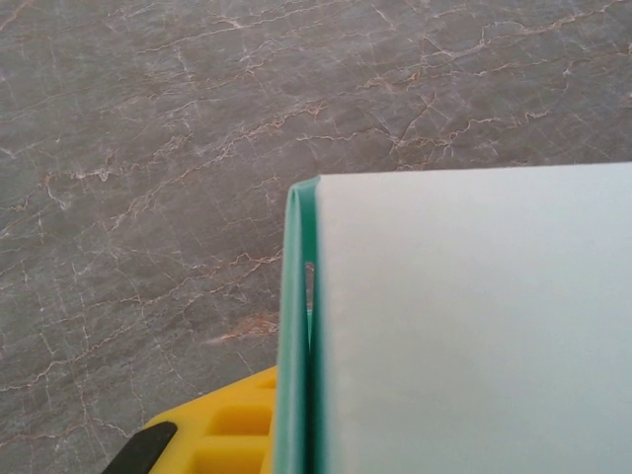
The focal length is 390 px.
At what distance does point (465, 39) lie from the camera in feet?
0.843

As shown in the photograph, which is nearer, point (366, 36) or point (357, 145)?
point (357, 145)

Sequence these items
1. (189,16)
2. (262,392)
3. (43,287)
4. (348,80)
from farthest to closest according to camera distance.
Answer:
(189,16) → (348,80) → (43,287) → (262,392)

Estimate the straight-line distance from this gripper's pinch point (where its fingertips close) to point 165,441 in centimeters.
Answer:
4.2

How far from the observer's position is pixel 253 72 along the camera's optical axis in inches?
9.72

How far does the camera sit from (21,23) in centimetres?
27.1

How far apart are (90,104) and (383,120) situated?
0.180 meters

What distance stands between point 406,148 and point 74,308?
7.53 inches

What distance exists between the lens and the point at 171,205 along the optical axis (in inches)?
8.16

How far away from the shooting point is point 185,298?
0.186 metres

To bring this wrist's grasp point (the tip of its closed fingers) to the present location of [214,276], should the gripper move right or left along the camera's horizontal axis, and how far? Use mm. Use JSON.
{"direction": "left", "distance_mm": 48}

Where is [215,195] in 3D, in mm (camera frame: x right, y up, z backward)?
(-52, 23, -210)

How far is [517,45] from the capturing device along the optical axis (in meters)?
0.253

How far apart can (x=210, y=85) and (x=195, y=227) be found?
0.100 meters

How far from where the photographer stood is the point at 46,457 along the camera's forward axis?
15.9 cm

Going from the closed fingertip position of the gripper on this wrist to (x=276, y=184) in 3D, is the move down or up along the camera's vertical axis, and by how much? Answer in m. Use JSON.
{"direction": "up", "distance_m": 0.064}

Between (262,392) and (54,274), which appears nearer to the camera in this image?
(262,392)

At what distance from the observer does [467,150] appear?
0.219m

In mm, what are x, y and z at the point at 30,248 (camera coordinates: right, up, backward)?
(-145, -5, -198)

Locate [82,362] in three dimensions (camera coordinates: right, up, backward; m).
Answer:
(-0.104, -0.057, -0.174)

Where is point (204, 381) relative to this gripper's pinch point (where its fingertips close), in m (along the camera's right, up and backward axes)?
(-0.048, -0.029, -0.077)

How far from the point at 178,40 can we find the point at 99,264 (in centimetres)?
16.1

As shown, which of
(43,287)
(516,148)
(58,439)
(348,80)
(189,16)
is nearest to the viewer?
(58,439)

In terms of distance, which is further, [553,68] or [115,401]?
[553,68]

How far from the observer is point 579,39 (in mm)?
255

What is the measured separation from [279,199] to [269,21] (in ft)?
0.470

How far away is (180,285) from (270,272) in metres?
0.044
